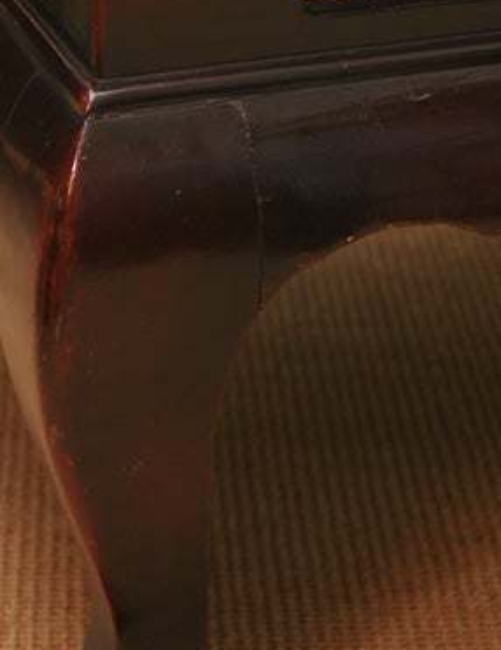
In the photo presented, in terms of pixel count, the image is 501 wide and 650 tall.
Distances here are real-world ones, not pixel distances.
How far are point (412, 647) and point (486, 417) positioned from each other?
0.28 meters

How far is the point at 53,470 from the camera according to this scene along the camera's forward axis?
852mm

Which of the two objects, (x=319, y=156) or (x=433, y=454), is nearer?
(x=319, y=156)

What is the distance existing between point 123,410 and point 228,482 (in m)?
0.43

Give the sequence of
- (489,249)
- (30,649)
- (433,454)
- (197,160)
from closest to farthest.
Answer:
(197,160), (30,649), (433,454), (489,249)

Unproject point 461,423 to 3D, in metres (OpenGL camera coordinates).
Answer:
(0.16, -0.07, -1.33)

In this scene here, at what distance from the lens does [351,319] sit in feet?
4.80

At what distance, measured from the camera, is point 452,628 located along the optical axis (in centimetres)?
112

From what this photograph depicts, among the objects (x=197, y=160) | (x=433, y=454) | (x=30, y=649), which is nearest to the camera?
(x=197, y=160)

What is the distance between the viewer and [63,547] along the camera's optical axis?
118 cm

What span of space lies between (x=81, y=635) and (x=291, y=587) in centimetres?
14

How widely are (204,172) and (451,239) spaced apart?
0.83 metres

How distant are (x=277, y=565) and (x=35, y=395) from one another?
1.29ft

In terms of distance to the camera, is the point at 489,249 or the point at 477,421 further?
the point at 489,249

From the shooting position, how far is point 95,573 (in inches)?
35.2

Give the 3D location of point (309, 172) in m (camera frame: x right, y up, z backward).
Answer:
(0.03, 0.07, -0.82)

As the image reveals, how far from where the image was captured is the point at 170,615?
0.93 metres

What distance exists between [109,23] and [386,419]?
63cm

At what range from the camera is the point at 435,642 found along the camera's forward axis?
1.11 meters

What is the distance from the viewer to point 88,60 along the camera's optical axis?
2.55ft

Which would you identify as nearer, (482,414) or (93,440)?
(93,440)

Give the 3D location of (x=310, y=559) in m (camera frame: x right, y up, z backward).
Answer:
(0.04, -0.16, -1.18)

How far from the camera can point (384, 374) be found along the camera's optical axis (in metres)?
1.39
